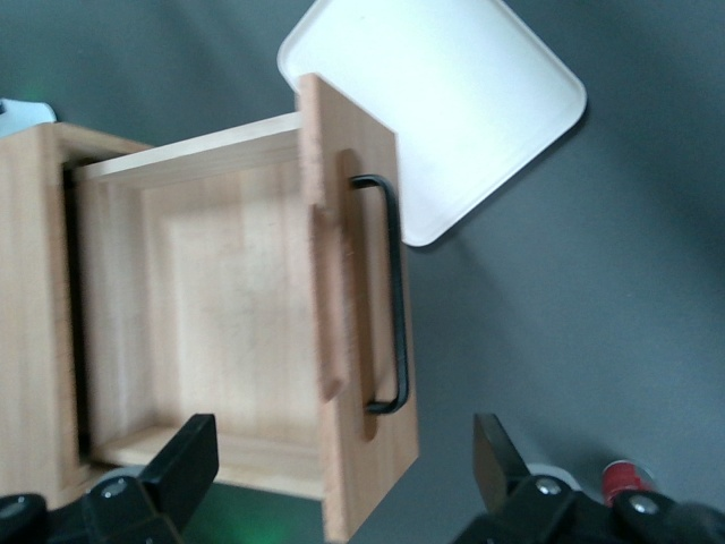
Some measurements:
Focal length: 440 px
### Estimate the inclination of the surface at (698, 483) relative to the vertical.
90 degrees

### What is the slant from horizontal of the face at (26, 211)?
3 degrees

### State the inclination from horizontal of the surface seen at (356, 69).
1 degree

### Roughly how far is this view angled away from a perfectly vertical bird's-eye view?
28 degrees

